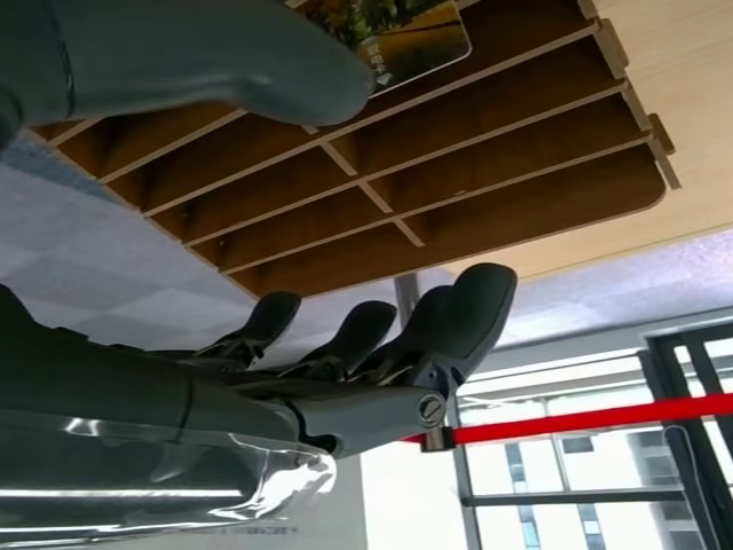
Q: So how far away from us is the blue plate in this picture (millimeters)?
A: Blue plate not visible
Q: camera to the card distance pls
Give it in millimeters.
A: 193mm
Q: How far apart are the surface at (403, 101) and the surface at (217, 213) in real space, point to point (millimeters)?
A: 131mm
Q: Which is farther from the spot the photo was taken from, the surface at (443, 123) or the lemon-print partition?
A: Can't see any lemon-print partition
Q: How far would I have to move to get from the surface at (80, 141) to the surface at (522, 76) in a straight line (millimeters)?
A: 221mm
